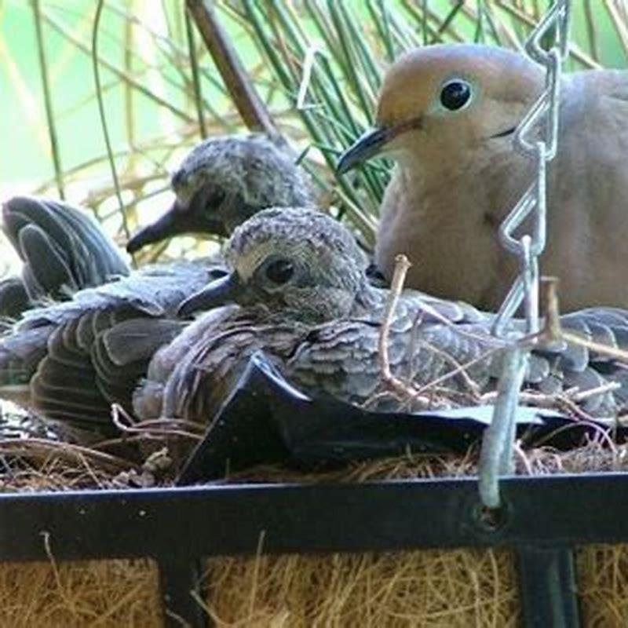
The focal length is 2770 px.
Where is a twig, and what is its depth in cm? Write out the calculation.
Pixel: (385, 333)
Opposite edges: (396, 256), (398, 392)
Size in pixels = sqrt((398 - 396)^2 + (392 - 256)^2) = 136 px
True size ≈ 3.3 cm
Distance from the camera = focal length * true size / size in pixels = 2770 * 3.3 / 136 = 67.2 cm
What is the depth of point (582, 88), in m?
0.91
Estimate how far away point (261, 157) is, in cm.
95.7
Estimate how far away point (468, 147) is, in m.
0.91
